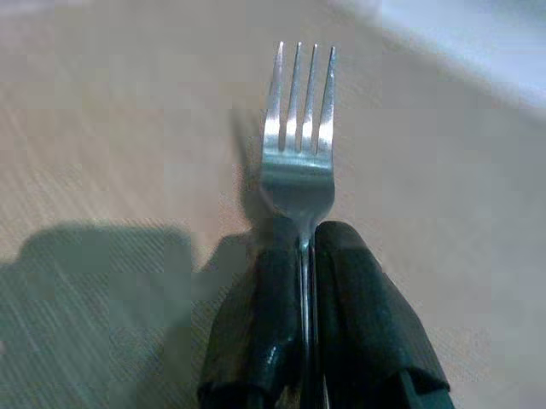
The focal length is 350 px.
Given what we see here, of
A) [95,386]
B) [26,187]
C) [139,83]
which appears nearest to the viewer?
[95,386]

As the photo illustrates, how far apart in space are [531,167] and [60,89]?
0.231 metres

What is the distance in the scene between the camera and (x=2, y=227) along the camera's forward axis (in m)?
0.118

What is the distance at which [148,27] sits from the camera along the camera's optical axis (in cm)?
20.2

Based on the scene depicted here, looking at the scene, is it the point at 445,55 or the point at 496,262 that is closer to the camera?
the point at 496,262

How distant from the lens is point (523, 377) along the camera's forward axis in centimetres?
10.9

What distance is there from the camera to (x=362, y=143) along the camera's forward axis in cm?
16.2

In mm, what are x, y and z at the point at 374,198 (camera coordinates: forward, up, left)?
(143, 3, -40)

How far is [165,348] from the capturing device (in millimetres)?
102

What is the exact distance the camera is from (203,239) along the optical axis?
0.407 ft

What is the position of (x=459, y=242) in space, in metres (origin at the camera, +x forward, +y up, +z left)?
(0.138, -0.015, -0.073)

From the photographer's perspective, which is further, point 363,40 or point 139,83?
point 363,40

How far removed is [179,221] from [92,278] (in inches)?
1.32

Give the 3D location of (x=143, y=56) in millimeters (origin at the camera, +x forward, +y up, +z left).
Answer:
(185, 80, 71)

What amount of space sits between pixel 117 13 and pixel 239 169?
14.5 centimetres

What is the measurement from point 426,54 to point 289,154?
0.151 m

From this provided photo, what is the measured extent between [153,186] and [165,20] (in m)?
0.129

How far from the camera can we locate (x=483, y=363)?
0.110 meters

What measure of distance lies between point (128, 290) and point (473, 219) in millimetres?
137

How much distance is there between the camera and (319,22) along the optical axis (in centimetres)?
23.0

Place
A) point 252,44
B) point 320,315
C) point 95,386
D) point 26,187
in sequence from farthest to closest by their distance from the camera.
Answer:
point 252,44, point 26,187, point 95,386, point 320,315

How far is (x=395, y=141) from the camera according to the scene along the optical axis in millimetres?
168

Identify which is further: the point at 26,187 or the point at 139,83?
the point at 139,83
